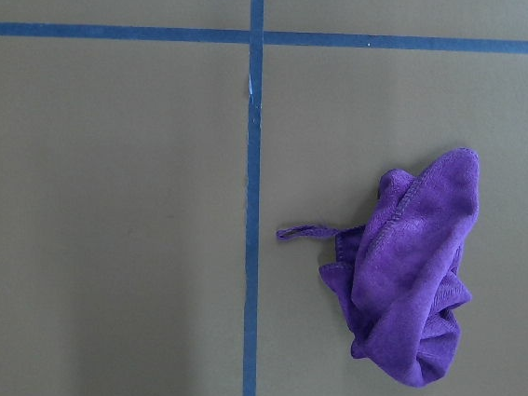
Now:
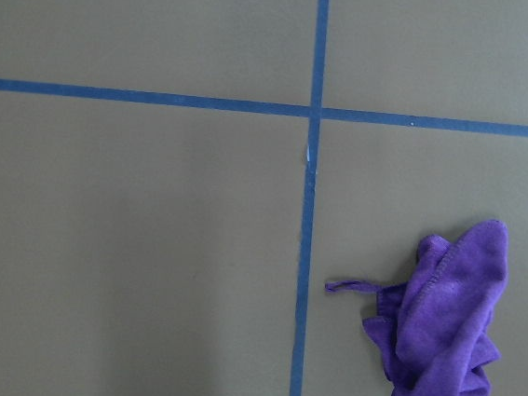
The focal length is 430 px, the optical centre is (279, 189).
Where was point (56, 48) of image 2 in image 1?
out of view
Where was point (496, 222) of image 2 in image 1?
[466, 150]
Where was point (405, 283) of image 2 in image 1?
[365, 224]
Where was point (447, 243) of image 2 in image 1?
[410, 177]
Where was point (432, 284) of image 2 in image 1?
[393, 223]
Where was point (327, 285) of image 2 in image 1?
[279, 232]
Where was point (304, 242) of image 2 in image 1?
[251, 186]
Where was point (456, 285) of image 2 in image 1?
[421, 222]
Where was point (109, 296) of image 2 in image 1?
[36, 258]
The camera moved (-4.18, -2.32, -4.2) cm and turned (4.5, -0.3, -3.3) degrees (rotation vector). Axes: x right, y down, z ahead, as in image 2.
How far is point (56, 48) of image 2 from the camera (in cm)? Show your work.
Match in image 1: out of view, so can't triangulate
Depth by eye: about 37.3 cm
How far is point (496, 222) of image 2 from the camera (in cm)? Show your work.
Match in image 1: (466, 150)
Lens distortion: small
Corrected for the turn = (466, 150) rotated by (-4.5, 0.3, 3.3) degrees = (469, 195)
Shift in x = 469 - 496 = -27 px
Pixels from centre = 469 - 279 = 190 px
Depth = (focal length * move right - pixels from centre * move ahead) / shift = (430 * (-4.18) - 190 * (-4.2)) / (-27) = (-1797.4 - (-798)) / (-27) = -999.4 / (-27) = 37.0 cm
